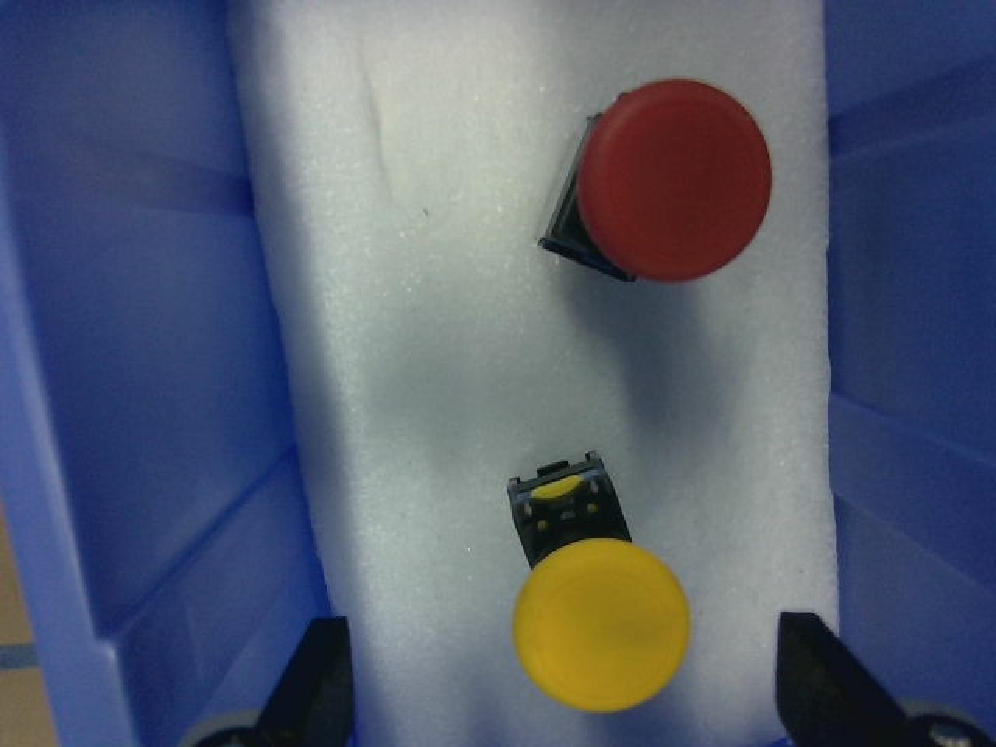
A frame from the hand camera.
Input: To aim at the red button located at column 679, row 179, where should the TCP go, across and up or down in meters? Reply in plain English.
Output: Shift it 0.021m to the right and 0.097m up.
Input: From where this photo was taken, how far away is the yellow button located at column 603, row 623 in meters? Reply in plain English.
Output: About 0.151m from the camera.
Input: How far to the left or right of where the gripper is pointing is the yellow button located at column 603, row 623 in meters? Reply in plain English.
Output: Should be 0.009m to the right.
